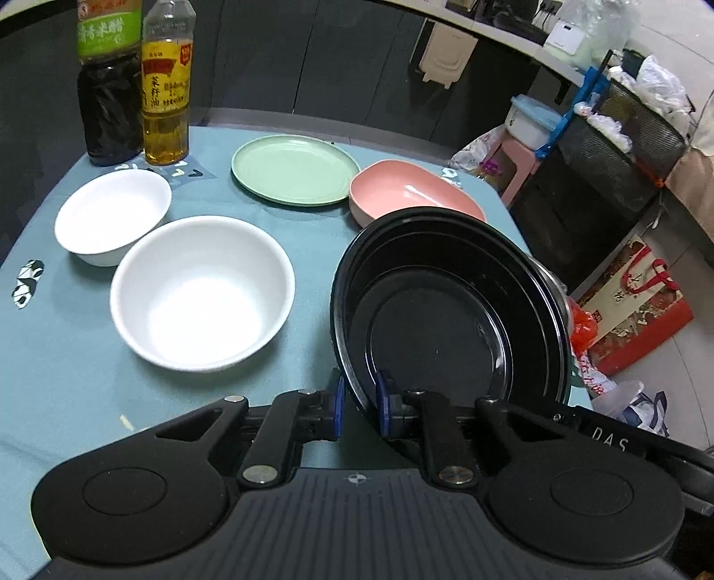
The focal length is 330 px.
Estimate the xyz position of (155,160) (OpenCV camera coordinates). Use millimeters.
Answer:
(-235, -162, 315)

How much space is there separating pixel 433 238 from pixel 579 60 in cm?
114.4

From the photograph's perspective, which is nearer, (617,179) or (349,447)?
(349,447)

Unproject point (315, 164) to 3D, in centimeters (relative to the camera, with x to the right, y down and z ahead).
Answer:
(-5.1, -16.3, 38.1)

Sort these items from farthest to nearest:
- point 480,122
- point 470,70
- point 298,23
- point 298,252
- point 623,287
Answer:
1. point 480,122
2. point 470,70
3. point 298,23
4. point 623,287
5. point 298,252

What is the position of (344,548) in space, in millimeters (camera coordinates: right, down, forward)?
(-2, 39, 42)

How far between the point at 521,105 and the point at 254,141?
1007 millimetres

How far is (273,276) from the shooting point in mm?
221

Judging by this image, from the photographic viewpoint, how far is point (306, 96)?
4.369ft

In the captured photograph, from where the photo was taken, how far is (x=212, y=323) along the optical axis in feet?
0.74

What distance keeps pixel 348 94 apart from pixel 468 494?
5.326 ft

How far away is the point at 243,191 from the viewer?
323mm

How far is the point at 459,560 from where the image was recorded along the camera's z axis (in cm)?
3.8

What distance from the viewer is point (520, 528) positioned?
42 millimetres

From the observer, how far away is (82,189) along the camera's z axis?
214 millimetres

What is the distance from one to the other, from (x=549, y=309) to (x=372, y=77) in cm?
147.1

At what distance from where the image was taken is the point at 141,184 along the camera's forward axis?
24.5 cm

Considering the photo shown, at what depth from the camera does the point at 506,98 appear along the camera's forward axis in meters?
1.34

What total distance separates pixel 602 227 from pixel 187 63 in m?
1.07

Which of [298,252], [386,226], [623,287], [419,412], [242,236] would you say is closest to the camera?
[419,412]

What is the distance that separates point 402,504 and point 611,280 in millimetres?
1122

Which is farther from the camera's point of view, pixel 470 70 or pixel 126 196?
pixel 470 70

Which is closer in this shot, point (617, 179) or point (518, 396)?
point (518, 396)
